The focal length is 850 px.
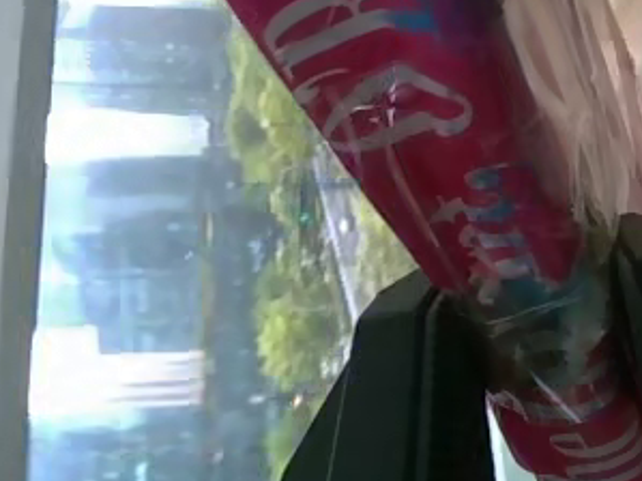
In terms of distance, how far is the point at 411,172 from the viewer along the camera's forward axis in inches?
2.62

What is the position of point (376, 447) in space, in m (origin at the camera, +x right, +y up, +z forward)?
(0.004, -0.016, 0.067)

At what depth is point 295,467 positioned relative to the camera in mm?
70

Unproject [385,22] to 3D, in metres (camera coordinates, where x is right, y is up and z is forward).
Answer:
(0.005, 0.016, 0.060)

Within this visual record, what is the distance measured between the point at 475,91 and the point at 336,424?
30 mm

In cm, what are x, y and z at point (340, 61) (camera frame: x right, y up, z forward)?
(0.1, 1.3, 6.2)

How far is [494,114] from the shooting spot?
0.06 meters

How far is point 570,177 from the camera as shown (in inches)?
2.77

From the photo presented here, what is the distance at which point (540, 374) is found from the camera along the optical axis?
0.260 feet

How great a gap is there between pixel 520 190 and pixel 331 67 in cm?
1.8

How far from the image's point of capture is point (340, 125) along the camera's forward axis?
0.07 metres

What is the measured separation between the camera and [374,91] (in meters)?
0.06

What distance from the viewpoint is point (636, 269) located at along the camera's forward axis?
7.4 centimetres

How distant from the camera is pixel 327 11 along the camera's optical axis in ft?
0.20
